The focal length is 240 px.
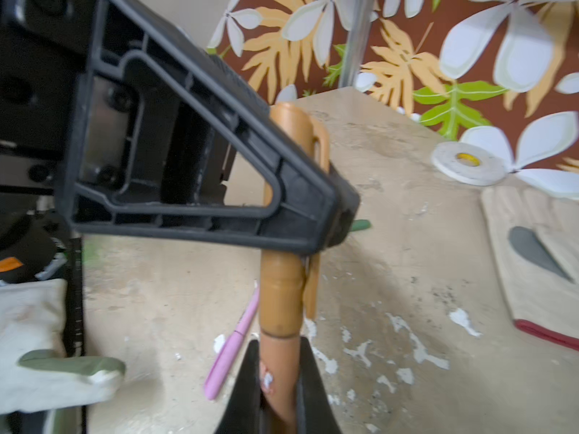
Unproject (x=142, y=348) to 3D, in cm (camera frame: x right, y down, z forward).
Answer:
(-15.5, 12.9, 24.5)

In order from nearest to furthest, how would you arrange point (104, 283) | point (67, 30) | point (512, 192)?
1. point (67, 30)
2. point (104, 283)
3. point (512, 192)

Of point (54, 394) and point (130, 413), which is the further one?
point (130, 413)

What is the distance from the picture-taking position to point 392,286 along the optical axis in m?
0.314

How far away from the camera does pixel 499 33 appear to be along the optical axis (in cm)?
46.6

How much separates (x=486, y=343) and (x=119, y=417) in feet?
1.219

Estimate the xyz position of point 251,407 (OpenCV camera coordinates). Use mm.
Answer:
(-10, 47, 64)

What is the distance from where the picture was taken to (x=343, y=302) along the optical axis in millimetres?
296

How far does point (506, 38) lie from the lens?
1.510 ft

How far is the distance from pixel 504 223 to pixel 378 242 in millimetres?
187

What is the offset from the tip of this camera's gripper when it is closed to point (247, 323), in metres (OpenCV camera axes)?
(-0.039, 0.057, 0.166)

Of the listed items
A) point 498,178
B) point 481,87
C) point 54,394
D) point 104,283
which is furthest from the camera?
point 481,87

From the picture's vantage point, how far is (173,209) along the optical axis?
0.064 m

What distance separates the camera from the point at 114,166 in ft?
0.231

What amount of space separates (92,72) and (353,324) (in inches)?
11.44

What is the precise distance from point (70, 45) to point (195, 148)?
0.040 meters

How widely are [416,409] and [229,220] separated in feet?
0.888

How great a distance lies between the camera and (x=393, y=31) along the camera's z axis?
618mm

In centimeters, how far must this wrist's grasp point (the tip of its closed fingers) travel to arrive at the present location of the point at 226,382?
17.8

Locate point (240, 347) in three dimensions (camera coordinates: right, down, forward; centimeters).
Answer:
(-5.2, 12.8, 25.3)

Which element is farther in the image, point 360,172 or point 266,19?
point 266,19

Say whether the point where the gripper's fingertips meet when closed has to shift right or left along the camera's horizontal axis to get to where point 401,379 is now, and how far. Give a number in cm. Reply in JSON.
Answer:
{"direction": "right", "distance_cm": 11.6}

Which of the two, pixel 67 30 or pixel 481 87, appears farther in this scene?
pixel 481 87

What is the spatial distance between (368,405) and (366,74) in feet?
2.452

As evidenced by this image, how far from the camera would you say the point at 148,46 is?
5.9cm

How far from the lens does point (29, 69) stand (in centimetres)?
5.8

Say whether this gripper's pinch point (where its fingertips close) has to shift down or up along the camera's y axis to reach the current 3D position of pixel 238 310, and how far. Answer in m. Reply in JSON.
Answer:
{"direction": "down", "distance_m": 0.050}
